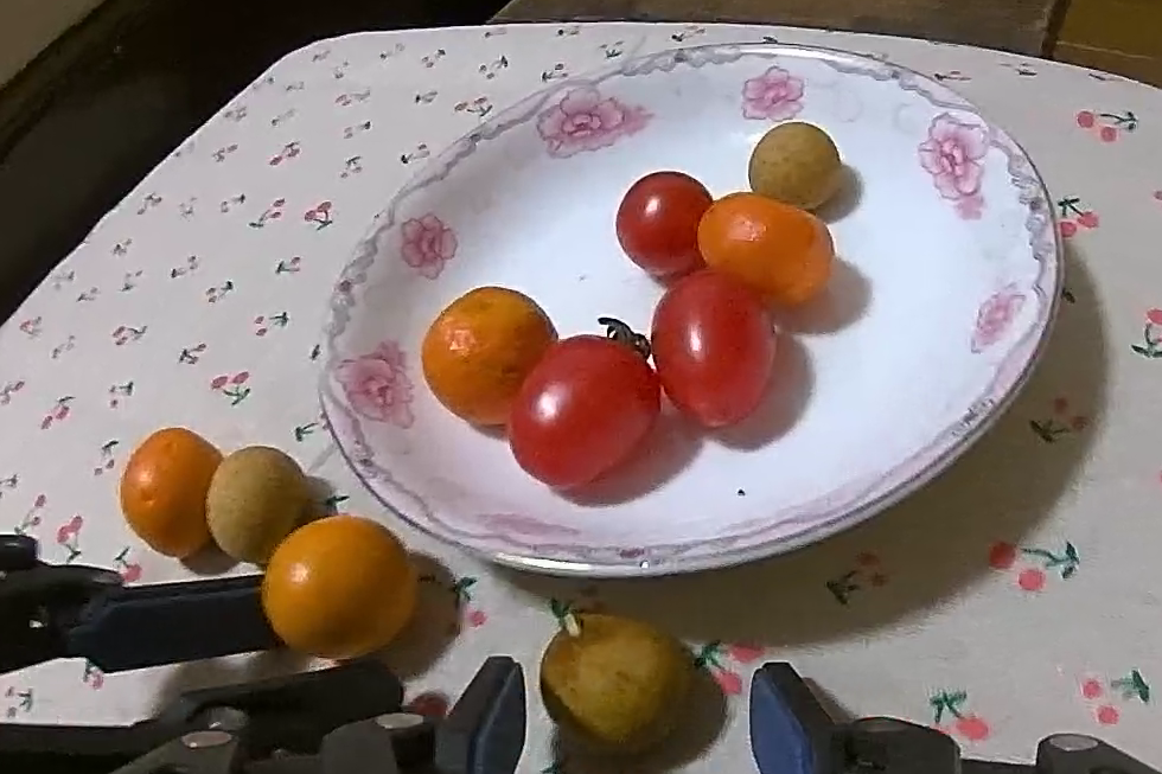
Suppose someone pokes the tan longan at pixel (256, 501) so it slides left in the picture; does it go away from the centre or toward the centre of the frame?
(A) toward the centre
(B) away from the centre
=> B
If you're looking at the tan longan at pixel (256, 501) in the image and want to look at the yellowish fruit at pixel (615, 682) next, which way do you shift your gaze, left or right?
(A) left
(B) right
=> B
